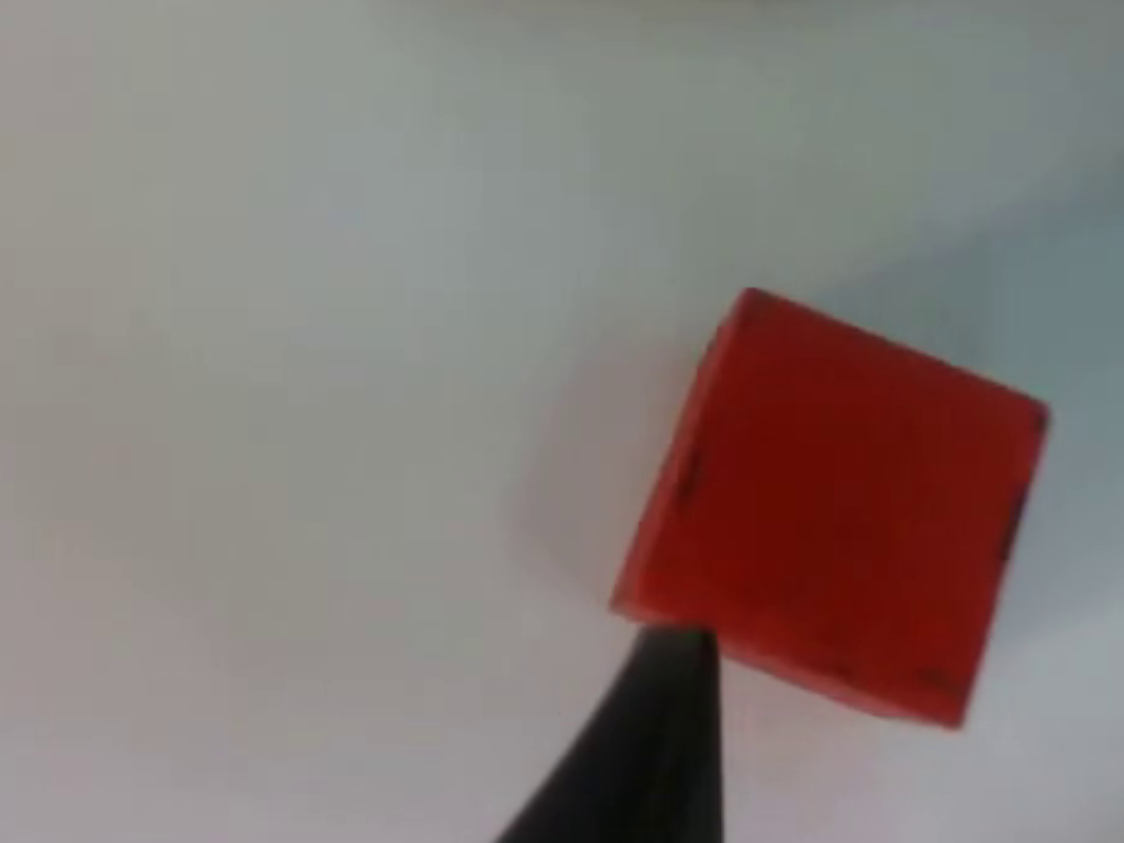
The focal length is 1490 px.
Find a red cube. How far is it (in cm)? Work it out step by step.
Location: (835, 507)
Endpoints: (780, 676), (906, 349)
Apparent size = √((906 - 780)² + (676 - 349)²) = 350 px
Physical size ≈ 5.0 cm
Distance from the camera = focal length × physical size / apparent size = 1490 × 5.0 / 350 = 21.3 cm
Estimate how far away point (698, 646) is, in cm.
11.2
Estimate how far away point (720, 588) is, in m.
0.20
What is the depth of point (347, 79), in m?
0.27
